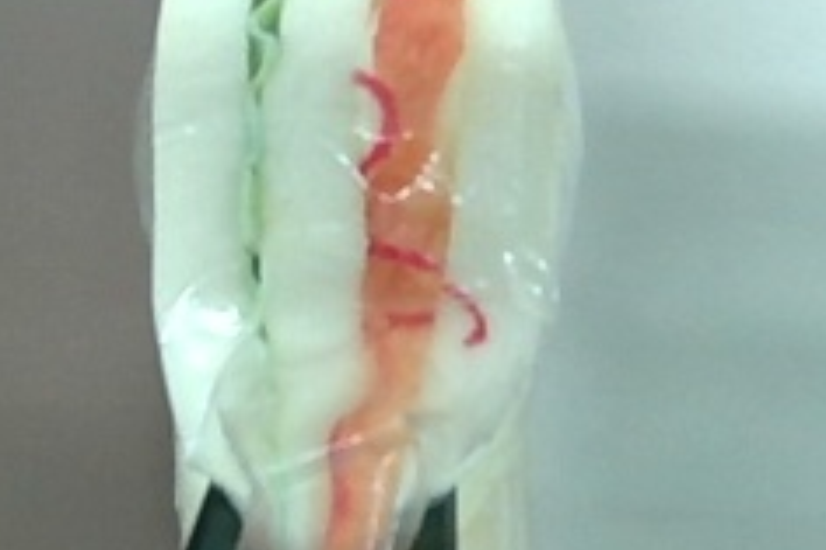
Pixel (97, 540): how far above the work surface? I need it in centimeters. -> 0.0
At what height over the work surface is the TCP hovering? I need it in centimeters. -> 20.5
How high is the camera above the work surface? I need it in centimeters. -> 35.7
